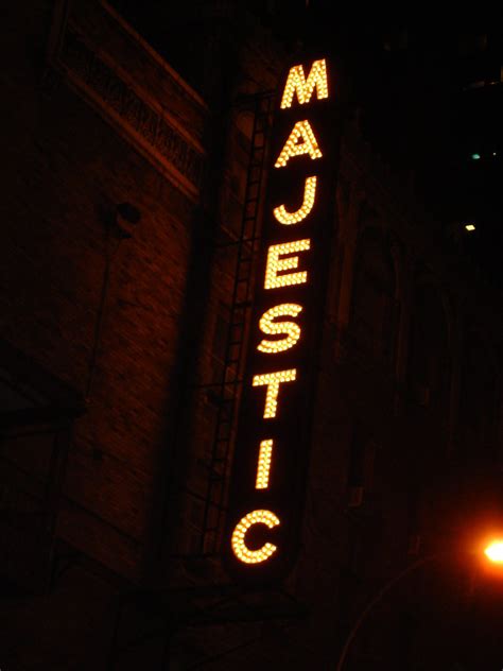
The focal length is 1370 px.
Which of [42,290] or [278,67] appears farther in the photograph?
[278,67]

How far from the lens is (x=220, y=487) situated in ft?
86.6

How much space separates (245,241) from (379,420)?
8.07 m

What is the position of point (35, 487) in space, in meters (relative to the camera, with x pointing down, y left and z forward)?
(2.37, 3.36, 21.31)

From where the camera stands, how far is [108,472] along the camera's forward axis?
23641 mm

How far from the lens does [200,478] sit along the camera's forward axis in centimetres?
2589

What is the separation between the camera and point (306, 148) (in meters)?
25.8

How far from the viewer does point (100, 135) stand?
2523 cm

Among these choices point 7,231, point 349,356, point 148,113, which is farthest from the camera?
point 349,356

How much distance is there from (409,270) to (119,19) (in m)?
12.5

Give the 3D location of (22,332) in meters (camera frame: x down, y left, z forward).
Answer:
(-0.04, 3.70, 22.17)

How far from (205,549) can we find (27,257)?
22.1ft

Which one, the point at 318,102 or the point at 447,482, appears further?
the point at 447,482

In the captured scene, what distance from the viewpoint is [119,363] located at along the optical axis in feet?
80.4

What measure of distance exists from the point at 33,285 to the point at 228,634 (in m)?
7.98

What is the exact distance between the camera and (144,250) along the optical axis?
25.8 meters

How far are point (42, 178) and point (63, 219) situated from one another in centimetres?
78

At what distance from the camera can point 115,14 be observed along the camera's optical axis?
1021 inches

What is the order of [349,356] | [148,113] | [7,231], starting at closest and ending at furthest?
[7,231], [148,113], [349,356]

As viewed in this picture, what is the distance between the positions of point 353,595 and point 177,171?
1064cm

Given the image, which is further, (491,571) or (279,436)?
(491,571)

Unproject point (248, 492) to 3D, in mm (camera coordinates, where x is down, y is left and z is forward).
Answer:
(2573, 44, 22531)

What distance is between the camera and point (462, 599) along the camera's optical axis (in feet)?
111
